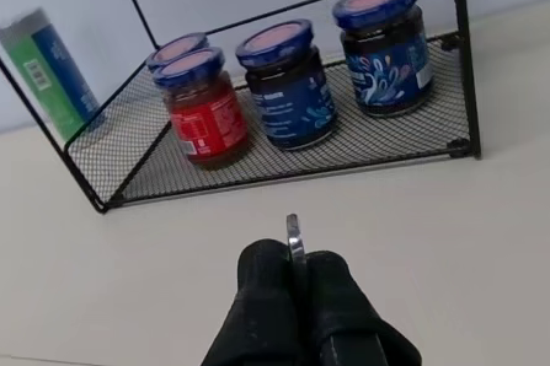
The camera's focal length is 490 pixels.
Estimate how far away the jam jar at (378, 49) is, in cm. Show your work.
Real span ≈ 5.3 cm
Edges: (346, 57), (425, 38)
Span in the image = √((425 - 346)² + (57 - 38)²) = 81 px
Distance from the camera = focal length × real span / span in the image = 490 × 5.3 / 81 = 32.1 cm
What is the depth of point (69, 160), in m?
0.383
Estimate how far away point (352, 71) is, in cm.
34.9
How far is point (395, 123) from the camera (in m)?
0.349
